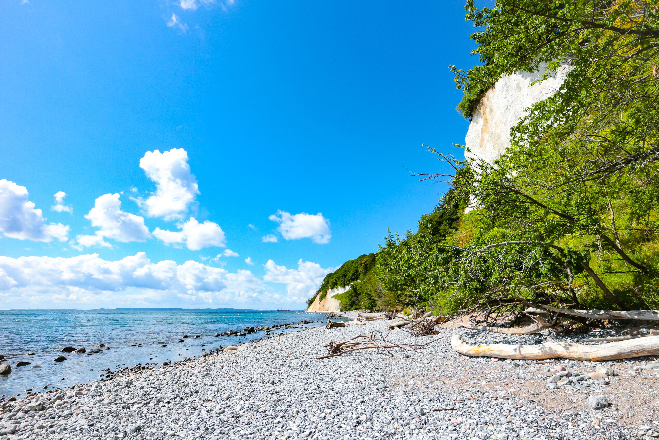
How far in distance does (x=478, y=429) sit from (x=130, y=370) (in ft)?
48.9

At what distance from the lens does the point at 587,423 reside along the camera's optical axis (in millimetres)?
3988

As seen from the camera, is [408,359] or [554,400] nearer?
[554,400]

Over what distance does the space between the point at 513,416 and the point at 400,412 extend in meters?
1.74

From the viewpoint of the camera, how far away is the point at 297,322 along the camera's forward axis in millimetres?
49156

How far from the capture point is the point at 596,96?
723 cm

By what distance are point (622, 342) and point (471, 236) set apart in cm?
1327

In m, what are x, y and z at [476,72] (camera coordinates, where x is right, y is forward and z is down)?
(4.60, 8.86, -4.63)

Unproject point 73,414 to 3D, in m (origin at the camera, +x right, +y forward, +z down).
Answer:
(-6.48, 7.16, 4.91)

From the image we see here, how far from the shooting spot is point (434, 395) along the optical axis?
559cm

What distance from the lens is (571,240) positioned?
9641 mm

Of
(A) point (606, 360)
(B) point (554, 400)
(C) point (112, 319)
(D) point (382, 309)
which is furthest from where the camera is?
(C) point (112, 319)

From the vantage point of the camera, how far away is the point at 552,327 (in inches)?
362

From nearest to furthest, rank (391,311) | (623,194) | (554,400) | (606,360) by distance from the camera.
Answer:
(554,400) → (606,360) → (623,194) → (391,311)

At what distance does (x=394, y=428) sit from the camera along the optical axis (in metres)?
4.42

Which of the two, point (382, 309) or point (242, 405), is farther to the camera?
point (382, 309)

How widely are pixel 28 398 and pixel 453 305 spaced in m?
14.6

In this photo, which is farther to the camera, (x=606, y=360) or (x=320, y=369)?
(x=320, y=369)

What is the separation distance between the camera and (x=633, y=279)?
8.14 metres

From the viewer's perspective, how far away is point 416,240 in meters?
9.38

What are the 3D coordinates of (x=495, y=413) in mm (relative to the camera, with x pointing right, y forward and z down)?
(2638, 4492, 3069)

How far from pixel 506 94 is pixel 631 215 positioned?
21.6 m

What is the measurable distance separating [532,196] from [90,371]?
19734 mm
